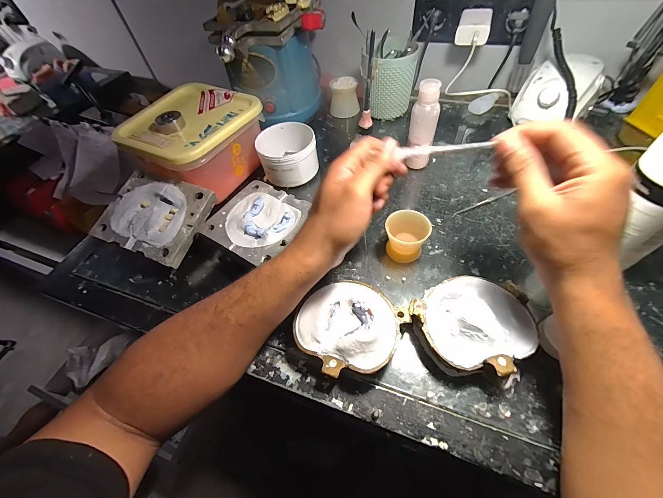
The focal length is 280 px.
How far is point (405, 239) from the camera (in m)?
0.33
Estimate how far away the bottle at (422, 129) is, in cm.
41.1
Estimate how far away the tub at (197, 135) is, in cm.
44.8
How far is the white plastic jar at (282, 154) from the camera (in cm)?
45.2
